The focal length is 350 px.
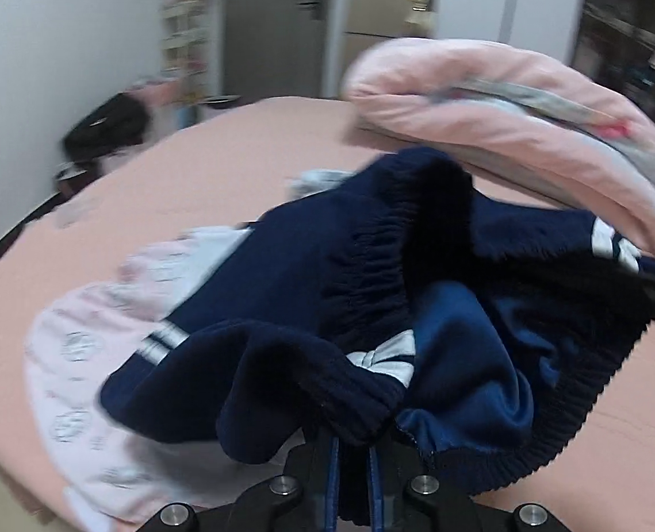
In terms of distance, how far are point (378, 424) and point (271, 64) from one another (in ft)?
9.604

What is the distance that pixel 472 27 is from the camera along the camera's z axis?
152.5 centimetres

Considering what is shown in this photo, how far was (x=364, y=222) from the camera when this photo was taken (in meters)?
0.142

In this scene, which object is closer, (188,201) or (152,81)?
(188,201)

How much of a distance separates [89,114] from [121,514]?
223.2cm

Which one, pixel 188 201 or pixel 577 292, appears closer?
pixel 577 292

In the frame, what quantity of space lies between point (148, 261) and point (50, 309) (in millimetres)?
140

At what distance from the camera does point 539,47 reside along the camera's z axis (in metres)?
1.452

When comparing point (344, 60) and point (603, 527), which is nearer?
point (603, 527)

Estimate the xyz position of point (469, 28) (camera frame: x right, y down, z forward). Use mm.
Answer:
(729, -1358, 1533)

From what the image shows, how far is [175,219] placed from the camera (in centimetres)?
53.5

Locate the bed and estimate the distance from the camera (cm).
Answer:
(242, 161), 73.7 cm

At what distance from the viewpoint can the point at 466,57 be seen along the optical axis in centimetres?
68.1

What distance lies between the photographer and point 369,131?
972 millimetres

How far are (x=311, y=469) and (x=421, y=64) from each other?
2.827ft

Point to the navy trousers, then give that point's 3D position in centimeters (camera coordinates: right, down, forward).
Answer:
(386,299), at (2.1, 1.2, 12.6)

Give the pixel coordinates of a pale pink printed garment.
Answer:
[75,350]

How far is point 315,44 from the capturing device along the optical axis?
227.1 cm

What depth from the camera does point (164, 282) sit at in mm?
340

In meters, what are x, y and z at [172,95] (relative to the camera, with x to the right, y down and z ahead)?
(-1.012, -1.150, 1.982)
